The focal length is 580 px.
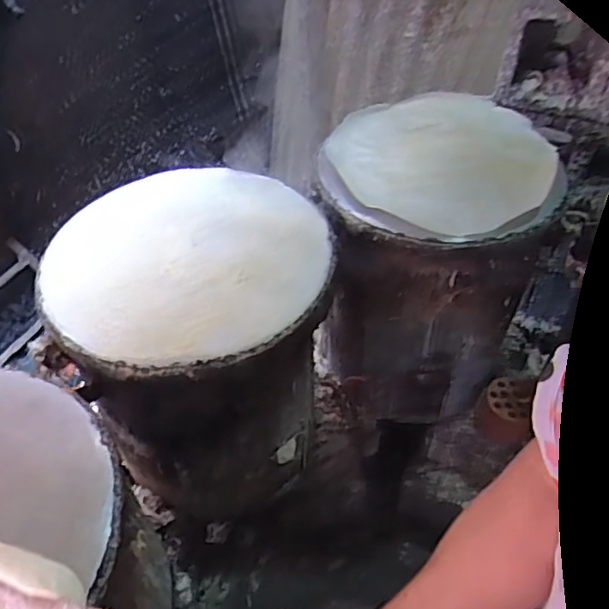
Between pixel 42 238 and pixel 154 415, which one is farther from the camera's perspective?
pixel 42 238

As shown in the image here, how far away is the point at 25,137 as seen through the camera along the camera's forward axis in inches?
57.72

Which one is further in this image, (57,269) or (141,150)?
(141,150)

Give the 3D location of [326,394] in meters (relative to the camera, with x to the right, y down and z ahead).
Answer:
(0.044, 0.180, 1.164)

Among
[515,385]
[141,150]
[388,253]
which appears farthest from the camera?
[141,150]

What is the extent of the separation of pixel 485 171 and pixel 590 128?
0.467 m

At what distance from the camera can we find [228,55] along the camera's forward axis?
164.7cm

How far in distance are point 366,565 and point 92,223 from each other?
953mm

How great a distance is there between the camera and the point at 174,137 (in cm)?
174.0

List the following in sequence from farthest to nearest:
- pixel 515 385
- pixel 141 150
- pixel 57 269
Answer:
pixel 141 150 → pixel 515 385 → pixel 57 269

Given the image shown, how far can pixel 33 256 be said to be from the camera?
1.722 metres

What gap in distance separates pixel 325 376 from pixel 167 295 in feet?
1.748

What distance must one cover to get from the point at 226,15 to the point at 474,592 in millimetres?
1543

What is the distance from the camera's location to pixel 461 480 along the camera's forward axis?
1.212 m

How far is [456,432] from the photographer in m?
1.162

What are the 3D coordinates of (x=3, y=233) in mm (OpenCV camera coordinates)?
(-835, -196, 1608)

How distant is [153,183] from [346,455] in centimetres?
65.7

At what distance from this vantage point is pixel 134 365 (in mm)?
665

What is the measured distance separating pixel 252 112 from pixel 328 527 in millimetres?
1260

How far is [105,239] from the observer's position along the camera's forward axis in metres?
0.793

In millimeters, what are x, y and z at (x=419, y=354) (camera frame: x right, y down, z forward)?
(198, 86, 997)

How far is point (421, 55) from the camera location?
1.321 m
